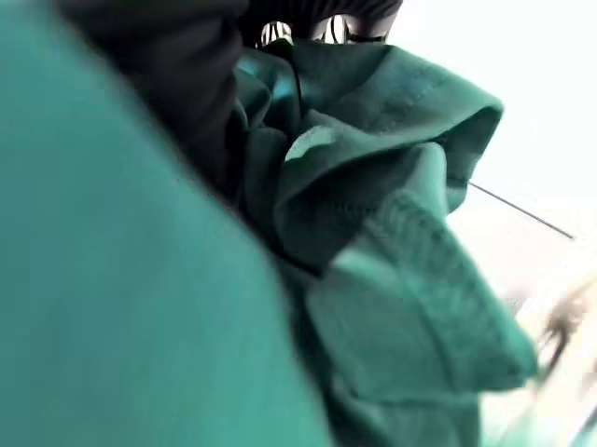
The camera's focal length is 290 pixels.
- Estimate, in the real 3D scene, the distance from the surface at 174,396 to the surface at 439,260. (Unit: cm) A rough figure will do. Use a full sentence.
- The estimated distance from the surface at 439,260 to the surface at 174,396 is 6 cm.
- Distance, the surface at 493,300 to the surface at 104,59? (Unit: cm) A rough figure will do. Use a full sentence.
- The segment joining the surface at 493,300 and the surface at 104,59 has a length of 8 cm.
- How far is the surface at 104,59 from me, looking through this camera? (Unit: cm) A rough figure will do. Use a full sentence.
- Along the camera's viewing axis, the surface at 104,59 is 5 cm out.
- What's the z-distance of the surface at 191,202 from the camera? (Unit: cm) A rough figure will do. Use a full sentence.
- The depth of the surface at 191,202 is 5 cm.
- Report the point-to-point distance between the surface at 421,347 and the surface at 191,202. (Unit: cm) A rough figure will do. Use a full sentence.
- The direct distance between the surface at 421,347 and the surface at 191,202 works out to 4 cm.
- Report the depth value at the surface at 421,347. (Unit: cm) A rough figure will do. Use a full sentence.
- The surface at 421,347 lies at roughly 5 cm from the camera.
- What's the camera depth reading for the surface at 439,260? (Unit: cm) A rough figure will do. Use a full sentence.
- From the viewpoint of this photo, the surface at 439,260 is 5 cm away.
